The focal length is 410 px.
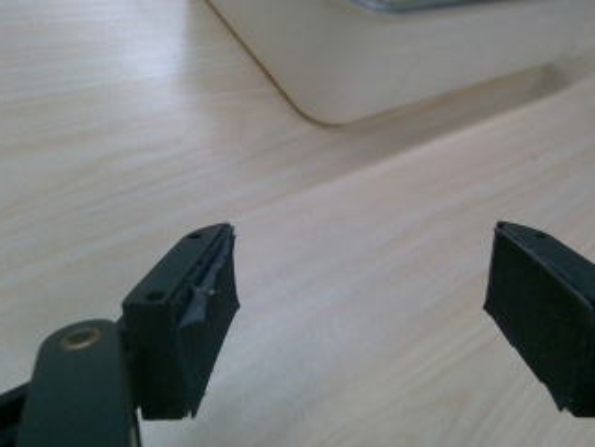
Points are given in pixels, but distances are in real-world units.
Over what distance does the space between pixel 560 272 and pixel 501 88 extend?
28.8 centimetres

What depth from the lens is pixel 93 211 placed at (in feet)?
0.593

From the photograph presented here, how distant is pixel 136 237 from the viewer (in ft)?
0.585

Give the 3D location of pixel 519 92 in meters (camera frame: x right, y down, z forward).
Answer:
(0.180, -0.106, 0.315)

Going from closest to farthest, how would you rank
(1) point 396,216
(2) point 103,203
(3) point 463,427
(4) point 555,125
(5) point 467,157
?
(3) point 463,427 → (2) point 103,203 → (1) point 396,216 → (5) point 467,157 → (4) point 555,125

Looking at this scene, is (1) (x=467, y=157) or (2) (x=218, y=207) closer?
(2) (x=218, y=207)

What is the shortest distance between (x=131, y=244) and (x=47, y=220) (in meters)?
0.035

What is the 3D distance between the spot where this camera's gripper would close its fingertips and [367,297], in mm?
78

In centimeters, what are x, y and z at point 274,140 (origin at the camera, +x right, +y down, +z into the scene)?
(-1.2, -4.6, 22.5)

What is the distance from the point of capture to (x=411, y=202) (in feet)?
0.728

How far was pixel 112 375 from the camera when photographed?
2.33 inches

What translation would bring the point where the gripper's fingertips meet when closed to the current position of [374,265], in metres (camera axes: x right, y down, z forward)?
(0.021, 0.013, 0.081)

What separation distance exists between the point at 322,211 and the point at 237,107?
0.081m

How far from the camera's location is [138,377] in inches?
2.81

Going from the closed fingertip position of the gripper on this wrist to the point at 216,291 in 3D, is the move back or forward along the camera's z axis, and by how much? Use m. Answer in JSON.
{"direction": "back", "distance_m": 0.025}

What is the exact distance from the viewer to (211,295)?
0.280ft

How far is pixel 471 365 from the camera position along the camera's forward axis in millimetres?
175

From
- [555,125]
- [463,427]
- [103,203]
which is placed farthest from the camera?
[555,125]

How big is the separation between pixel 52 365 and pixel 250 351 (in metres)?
0.105

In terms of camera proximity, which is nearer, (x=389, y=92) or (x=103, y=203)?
(x=103, y=203)

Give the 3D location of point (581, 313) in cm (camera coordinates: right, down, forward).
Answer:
(4.9, 1.6, 6.6)

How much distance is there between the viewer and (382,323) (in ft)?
0.585

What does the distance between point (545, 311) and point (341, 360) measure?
10.3 cm

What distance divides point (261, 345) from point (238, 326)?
0.012m

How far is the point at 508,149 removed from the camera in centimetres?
26.8

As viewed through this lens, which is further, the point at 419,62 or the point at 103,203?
the point at 419,62

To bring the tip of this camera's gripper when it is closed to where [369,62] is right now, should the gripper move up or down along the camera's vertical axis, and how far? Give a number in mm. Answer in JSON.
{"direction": "up", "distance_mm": 88}
